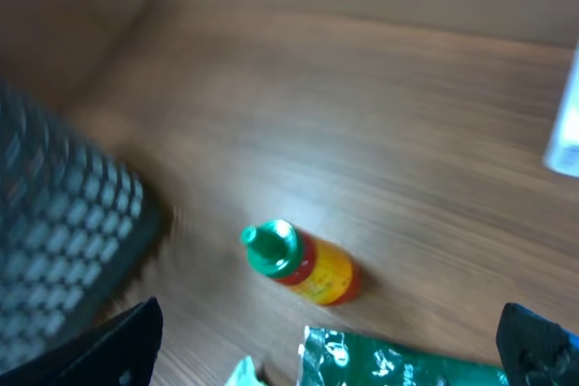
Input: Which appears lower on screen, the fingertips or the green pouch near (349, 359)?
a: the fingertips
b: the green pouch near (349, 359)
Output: b
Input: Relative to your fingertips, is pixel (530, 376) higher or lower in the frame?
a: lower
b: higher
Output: a
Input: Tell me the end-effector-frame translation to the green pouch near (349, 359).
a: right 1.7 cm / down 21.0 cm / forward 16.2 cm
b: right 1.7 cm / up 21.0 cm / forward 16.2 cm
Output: a
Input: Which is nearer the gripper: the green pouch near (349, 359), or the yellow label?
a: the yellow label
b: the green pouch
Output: a
